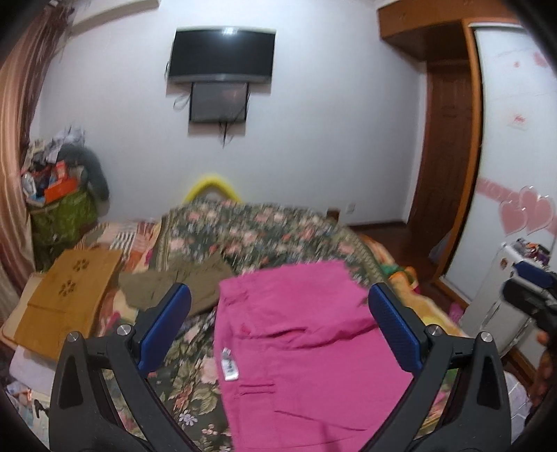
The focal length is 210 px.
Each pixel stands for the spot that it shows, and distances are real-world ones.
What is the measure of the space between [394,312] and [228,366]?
0.261 metres

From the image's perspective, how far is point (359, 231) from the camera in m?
2.128

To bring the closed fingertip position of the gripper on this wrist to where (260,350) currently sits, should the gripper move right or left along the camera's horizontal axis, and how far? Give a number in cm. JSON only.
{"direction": "left", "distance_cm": 2.9}

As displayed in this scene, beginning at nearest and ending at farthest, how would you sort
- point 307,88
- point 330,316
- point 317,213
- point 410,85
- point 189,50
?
point 330,316
point 317,213
point 189,50
point 307,88
point 410,85

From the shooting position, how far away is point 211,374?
250mm

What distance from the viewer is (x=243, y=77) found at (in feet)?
3.982

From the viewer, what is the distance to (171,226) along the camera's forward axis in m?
0.725

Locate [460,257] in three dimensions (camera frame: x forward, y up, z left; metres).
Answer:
(1.068, -0.234, -1.246)

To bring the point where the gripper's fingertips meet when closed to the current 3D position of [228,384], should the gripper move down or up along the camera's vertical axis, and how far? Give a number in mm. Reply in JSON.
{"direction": "down", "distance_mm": 176}

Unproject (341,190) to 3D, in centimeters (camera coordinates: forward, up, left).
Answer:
(191.2, 31.5, -57.3)

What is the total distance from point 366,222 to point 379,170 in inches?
22.66

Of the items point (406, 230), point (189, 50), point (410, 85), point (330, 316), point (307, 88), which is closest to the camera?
point (330, 316)

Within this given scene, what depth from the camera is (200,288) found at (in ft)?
1.687

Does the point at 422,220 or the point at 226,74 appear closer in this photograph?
the point at 226,74

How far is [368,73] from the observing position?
4.913ft

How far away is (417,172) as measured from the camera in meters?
2.048

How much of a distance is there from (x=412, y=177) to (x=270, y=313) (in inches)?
96.98

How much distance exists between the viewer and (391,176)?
2.046 metres

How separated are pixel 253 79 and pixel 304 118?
20.08 inches

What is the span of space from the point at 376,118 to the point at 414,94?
736mm

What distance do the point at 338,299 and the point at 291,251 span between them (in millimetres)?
209

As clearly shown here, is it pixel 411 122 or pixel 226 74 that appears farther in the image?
pixel 411 122

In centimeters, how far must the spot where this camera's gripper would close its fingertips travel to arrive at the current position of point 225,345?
23.8

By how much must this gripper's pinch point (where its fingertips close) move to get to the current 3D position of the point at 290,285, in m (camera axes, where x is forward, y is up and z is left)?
(0.324, -0.100, -0.025)

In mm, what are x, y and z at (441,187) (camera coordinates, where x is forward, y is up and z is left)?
(1729, 377, -1680)

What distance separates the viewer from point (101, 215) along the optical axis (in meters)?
1.301

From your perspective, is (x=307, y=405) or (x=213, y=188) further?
(x=213, y=188)
